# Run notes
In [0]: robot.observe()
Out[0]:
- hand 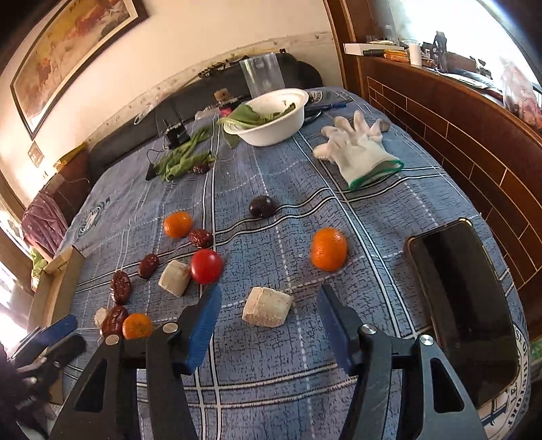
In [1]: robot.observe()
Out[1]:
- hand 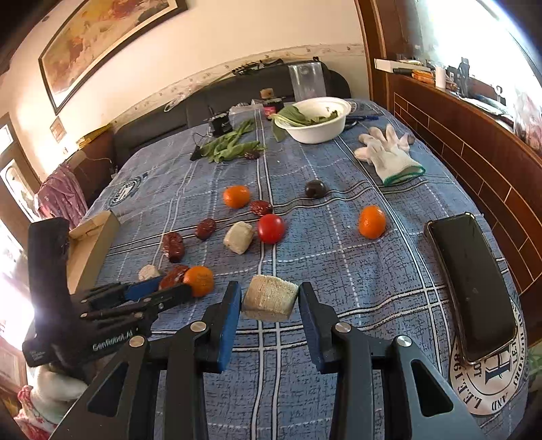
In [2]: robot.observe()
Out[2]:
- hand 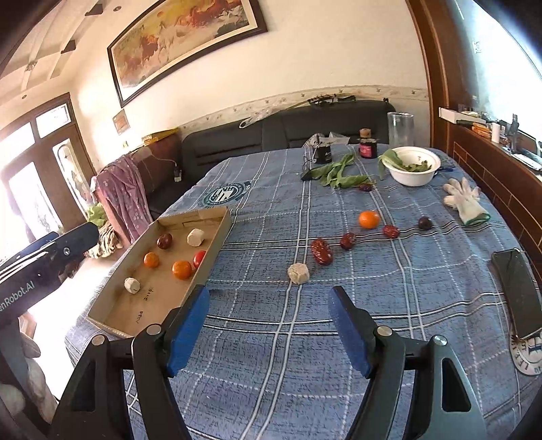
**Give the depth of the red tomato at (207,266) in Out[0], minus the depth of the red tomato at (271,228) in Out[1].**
-42 mm.

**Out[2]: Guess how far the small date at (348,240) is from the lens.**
295 mm.

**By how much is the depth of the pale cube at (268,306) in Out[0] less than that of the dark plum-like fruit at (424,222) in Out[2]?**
144 mm.

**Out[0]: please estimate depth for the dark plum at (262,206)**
209 mm.

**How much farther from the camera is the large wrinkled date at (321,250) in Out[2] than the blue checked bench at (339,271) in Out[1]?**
97 mm.

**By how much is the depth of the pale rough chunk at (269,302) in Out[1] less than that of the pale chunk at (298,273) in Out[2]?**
155 mm.

